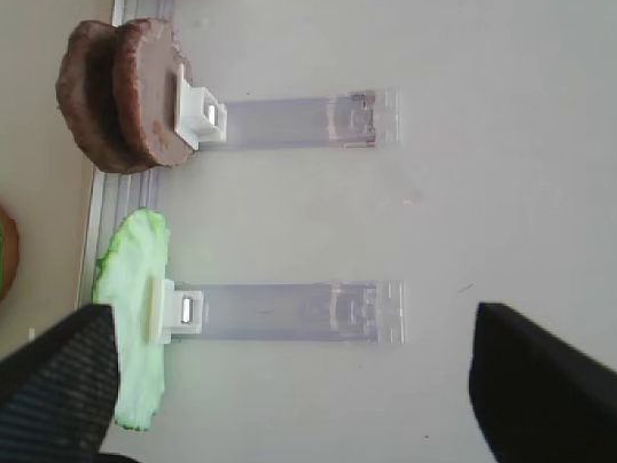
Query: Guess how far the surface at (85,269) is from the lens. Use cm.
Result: About 37 centimetres.
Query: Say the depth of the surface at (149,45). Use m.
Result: About 0.31 metres.
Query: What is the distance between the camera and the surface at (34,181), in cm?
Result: About 40 centimetres.
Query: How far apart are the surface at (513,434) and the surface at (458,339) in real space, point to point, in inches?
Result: About 9 inches.
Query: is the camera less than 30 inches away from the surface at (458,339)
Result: Yes.
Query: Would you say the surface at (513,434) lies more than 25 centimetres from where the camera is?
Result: No.
